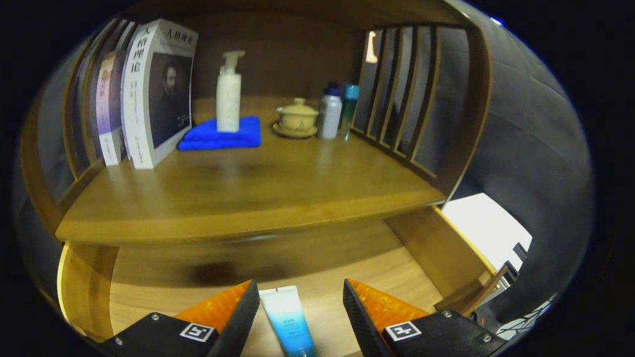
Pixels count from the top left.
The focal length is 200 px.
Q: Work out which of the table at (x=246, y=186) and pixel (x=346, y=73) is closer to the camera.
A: the table at (x=246, y=186)
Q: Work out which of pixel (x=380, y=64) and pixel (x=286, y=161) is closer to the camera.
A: pixel (x=286, y=161)
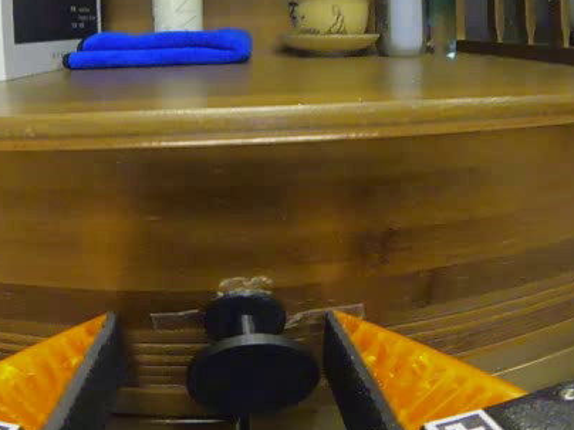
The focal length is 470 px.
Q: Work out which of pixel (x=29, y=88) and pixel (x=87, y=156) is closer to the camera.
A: pixel (x=87, y=156)
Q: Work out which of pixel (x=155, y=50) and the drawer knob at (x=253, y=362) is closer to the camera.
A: the drawer knob at (x=253, y=362)
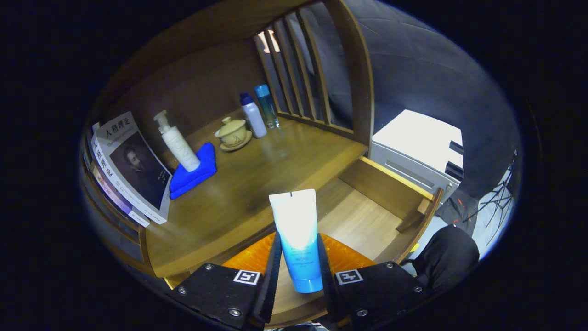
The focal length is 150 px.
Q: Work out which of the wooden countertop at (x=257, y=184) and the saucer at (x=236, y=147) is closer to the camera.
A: the wooden countertop
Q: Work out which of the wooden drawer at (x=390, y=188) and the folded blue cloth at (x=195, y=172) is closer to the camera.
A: the wooden drawer
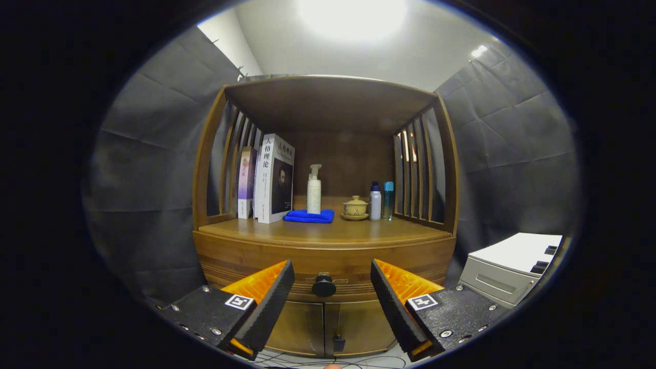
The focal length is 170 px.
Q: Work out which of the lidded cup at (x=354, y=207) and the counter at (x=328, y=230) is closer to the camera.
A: the counter
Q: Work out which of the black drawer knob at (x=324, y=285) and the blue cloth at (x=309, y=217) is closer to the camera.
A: the black drawer knob
